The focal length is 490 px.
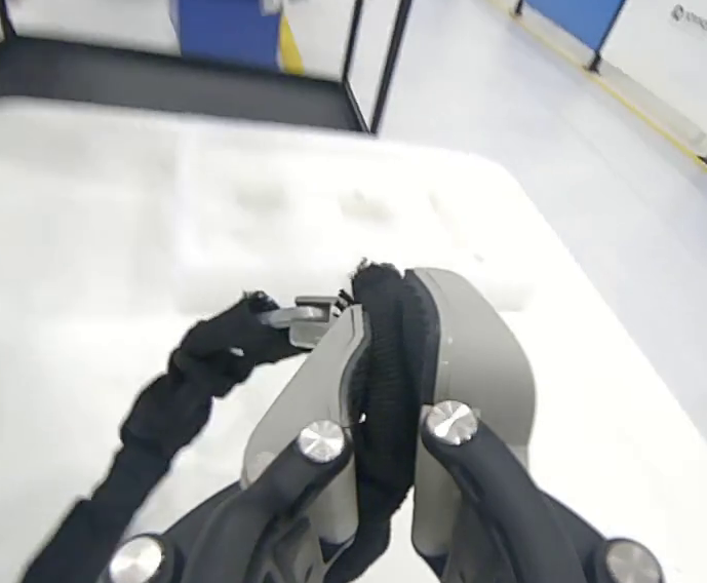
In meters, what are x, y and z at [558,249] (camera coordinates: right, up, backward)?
(0.221, 0.044, -0.526)

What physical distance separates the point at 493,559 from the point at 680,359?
1.66 metres

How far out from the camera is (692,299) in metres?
1.65

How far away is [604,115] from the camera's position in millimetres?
2900

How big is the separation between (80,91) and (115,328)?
83.7cm

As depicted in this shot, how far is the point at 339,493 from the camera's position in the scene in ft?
0.28

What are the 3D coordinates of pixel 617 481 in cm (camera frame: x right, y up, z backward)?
(18.7, -13.9, -32.9)

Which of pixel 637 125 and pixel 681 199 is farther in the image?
pixel 637 125

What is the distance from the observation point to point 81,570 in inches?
8.93

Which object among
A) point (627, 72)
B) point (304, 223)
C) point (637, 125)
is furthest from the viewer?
point (627, 72)

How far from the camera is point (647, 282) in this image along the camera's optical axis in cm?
166.7

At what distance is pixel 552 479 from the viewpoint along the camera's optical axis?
32.1 cm

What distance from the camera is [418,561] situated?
0.27 m

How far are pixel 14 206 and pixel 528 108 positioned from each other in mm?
2723

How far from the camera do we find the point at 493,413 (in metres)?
0.10

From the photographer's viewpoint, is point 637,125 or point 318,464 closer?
point 318,464

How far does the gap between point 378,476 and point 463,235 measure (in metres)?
0.36

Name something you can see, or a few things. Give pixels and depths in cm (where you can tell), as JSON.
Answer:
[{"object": "chain", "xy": [122, 492]}, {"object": "tray", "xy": [336, 217], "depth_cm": 42.0}]
